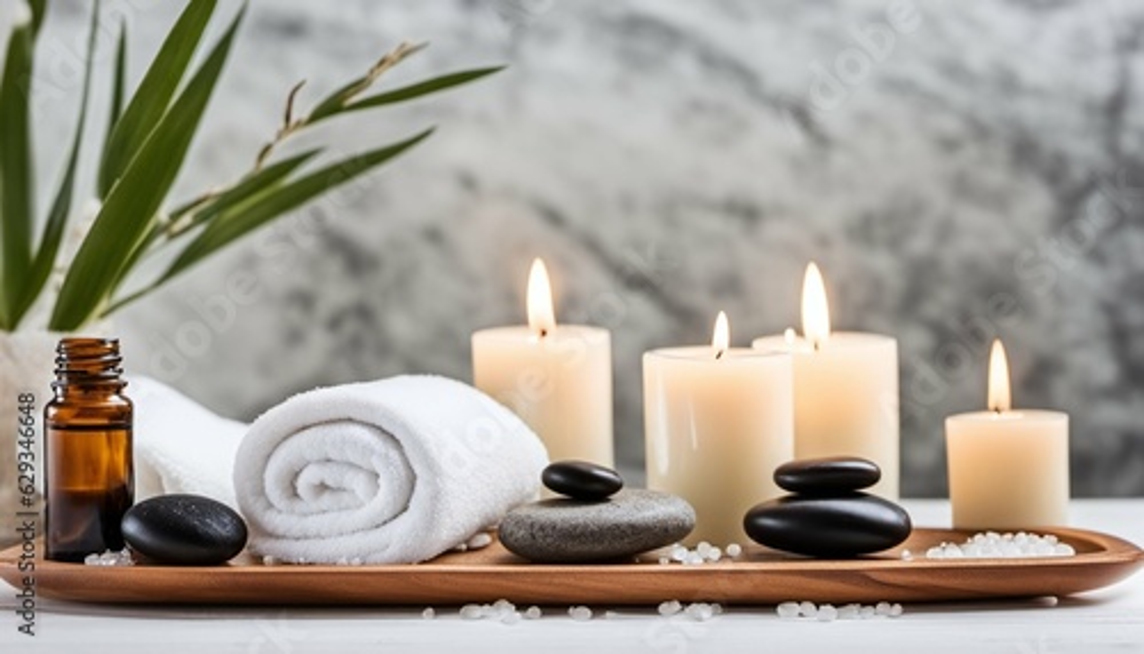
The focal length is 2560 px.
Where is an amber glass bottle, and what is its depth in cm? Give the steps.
Pixel: (88, 451)
Endpoints: (81, 559), (90, 339)
Size in pixels = sqrt((90 - 81)**2 + (559 - 339)**2) = 220 px
Real size ~ 8.7 cm
Depth = focal length * real size / size in pixels = 2560 * 8.7 / 220 = 101.2 cm
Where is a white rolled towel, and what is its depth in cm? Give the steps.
Pixel: (383, 472)
Endpoints: (236, 490), (543, 449)
Size in pixels = sqrt((543 - 236)**2 + (490 - 449)**2) = 310 px
Real size ~ 12.1 cm
Depth = focal length * real size / size in pixels = 2560 * 12.1 / 310 = 99.9 cm
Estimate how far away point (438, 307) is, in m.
1.312
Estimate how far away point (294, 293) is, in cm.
132.0
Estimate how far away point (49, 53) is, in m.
1.318
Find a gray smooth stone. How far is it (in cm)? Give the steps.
Pixel: (596, 527)
Endpoints: (502, 536), (694, 517)
Size in pixels = sqrt((694 - 502)**2 + (536 - 517)**2) = 193 px
Real size ~ 7.5 cm
Depth = focal length * real size / size in pixels = 2560 * 7.5 / 193 = 99.5 cm
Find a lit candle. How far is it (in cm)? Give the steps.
Pixel: (843, 389)
Endpoints: (806, 270), (886, 497)
Size in pixels = sqrt((886 - 806)**2 + (497 - 270)**2) = 241 px
Real size ~ 10.4 cm
Depth = focal length * real size / size in pixels = 2560 * 10.4 / 241 = 110.5 cm
